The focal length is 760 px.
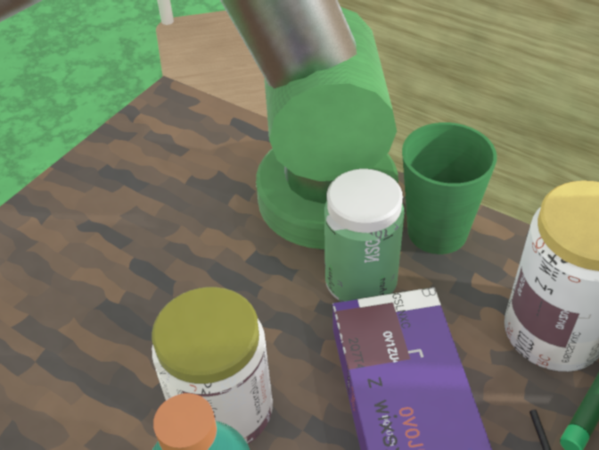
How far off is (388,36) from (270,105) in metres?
0.494

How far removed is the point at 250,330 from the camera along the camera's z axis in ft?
1.660

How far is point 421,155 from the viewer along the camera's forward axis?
67.5 centimetres

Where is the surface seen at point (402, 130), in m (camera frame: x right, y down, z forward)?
(0.158, -0.145, 1.156)

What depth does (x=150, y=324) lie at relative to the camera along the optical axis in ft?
2.130

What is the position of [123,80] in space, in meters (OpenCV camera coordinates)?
(-0.552, -0.452, 2.398)

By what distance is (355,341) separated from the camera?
585mm

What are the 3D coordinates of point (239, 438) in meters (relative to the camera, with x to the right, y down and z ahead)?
(-0.034, 0.120, 0.427)

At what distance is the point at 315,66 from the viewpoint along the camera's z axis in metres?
0.579

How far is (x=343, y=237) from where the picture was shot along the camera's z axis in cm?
58.7

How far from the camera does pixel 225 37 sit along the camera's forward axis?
1736 millimetres

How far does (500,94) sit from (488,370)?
1.678 ft

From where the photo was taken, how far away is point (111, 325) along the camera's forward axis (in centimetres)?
65.0

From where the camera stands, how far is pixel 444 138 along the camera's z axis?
66.9cm

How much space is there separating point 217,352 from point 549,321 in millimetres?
249

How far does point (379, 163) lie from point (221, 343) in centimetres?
29.1
